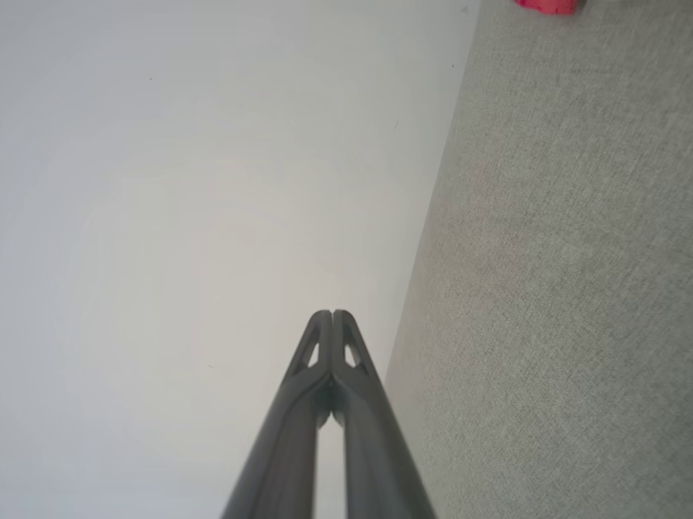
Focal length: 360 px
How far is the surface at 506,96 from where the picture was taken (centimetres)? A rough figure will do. 24 centimetres.
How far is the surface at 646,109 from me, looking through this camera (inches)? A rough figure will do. 5 inches.
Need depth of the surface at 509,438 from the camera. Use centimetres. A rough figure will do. 21 centimetres.
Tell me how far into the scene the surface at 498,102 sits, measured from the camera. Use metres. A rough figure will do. 0.25 metres.
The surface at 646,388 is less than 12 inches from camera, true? Yes.
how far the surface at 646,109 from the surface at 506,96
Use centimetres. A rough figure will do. 11 centimetres.
